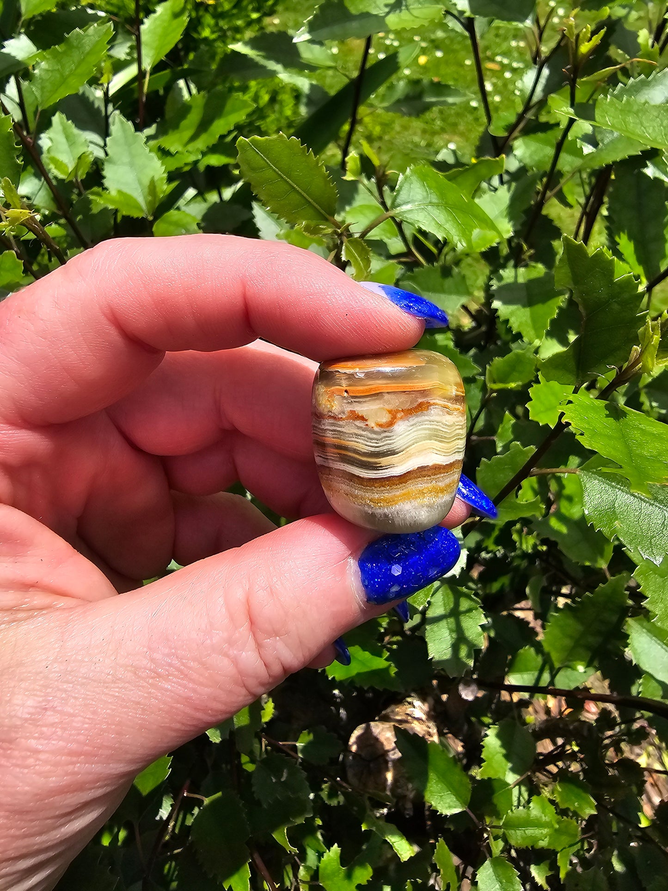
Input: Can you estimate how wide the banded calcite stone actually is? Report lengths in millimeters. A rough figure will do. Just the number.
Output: 25
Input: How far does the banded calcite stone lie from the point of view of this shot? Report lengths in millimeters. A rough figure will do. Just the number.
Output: 160
